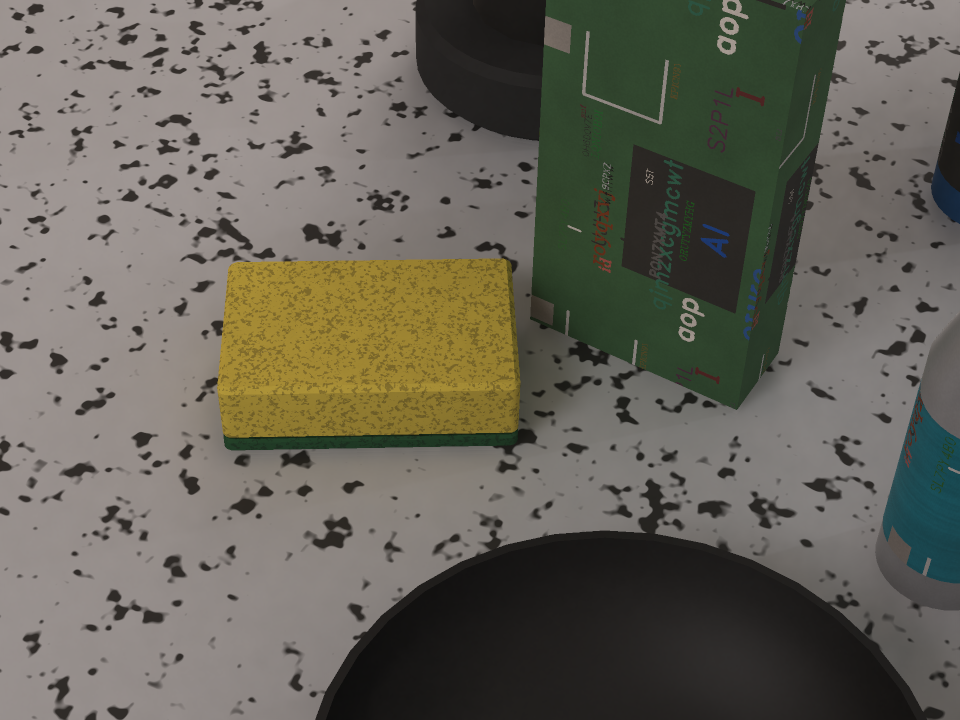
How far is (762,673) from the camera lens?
1.817 ft

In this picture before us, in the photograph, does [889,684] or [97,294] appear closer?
[889,684]

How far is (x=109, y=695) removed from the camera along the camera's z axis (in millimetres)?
567

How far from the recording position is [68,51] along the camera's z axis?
81.8 cm

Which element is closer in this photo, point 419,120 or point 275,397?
point 275,397

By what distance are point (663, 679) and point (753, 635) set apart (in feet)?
0.106

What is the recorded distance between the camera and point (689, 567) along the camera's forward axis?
0.560m

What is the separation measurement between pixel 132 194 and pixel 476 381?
0.205 metres

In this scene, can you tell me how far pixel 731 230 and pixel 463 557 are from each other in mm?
147

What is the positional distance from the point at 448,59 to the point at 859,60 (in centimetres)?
20.0

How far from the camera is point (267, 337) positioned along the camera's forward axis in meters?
0.639

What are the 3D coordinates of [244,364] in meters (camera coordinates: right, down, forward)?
(-0.084, 0.002, 0.629)

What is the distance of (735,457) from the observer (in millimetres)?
645

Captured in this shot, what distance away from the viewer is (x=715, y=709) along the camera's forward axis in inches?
21.89

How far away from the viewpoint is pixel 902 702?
1.705ft

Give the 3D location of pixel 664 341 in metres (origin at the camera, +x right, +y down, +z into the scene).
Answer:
(0.069, -0.007, 0.659)

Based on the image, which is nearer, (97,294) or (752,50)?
(752,50)
